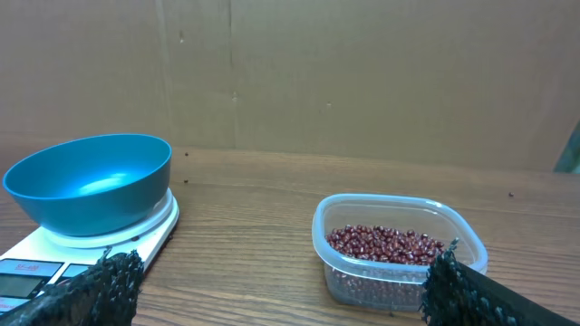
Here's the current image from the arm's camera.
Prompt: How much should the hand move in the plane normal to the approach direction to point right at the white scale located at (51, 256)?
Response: It's 253 mm to the left and 150 mm down in the gripper's frame.

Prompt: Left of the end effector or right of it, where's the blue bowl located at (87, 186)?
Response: Left for the blue bowl located at (87, 186).

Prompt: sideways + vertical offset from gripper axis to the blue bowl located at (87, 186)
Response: The sideways and vertical offset from the gripper's axis to the blue bowl located at (87, 186) is 273 mm to the left and 123 mm down.

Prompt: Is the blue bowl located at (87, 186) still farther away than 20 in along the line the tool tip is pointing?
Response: No.

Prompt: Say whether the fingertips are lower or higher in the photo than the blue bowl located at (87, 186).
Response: The fingertips are lower in the photo.

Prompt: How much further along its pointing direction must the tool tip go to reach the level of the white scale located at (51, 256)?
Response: 167 mm in the pointing direction.

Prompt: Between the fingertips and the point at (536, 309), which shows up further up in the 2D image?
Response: In the 2D image, the fingertips appear further up.

